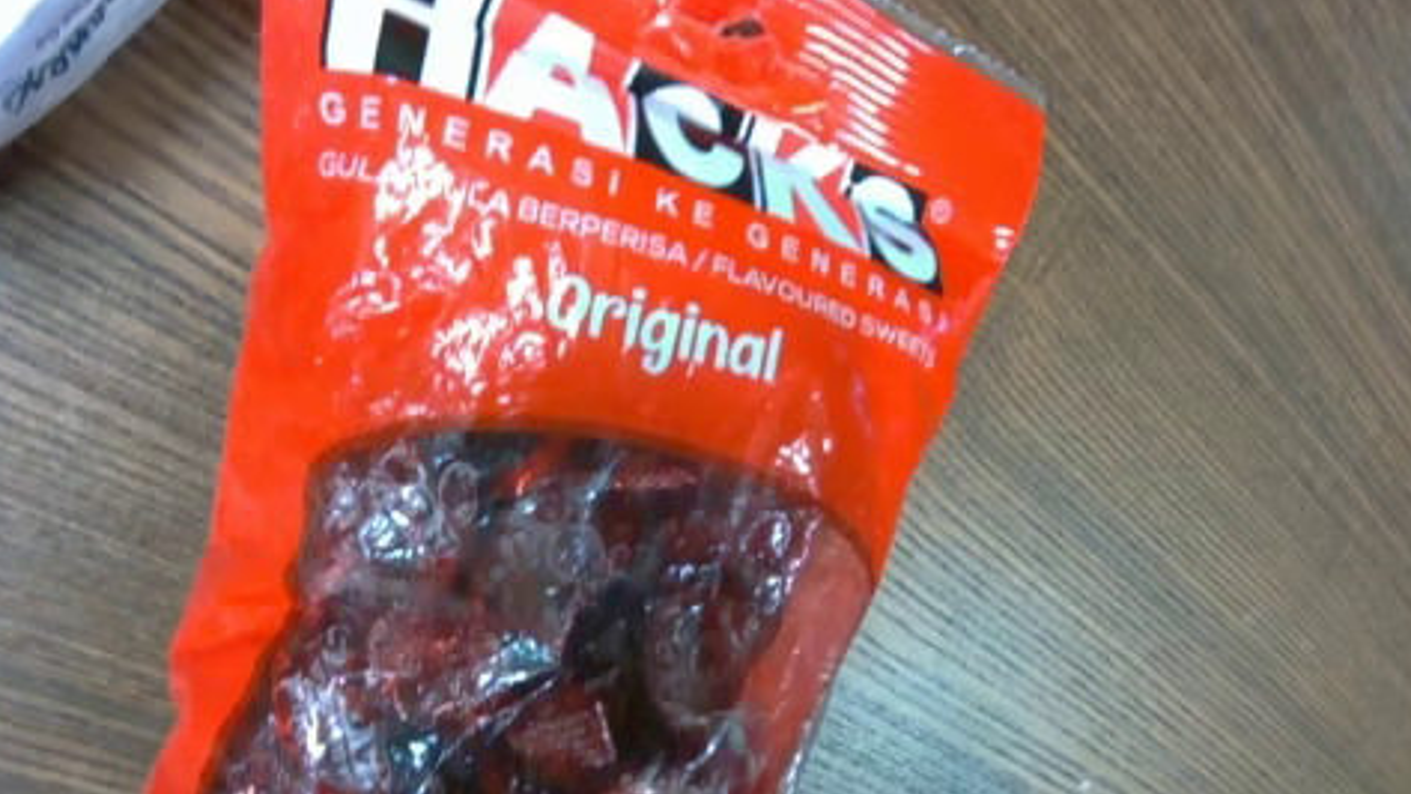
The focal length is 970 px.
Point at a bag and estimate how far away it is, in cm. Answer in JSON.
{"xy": [645, 198], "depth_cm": 11.4}
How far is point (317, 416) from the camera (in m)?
0.108
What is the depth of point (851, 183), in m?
0.130
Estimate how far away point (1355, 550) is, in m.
0.257
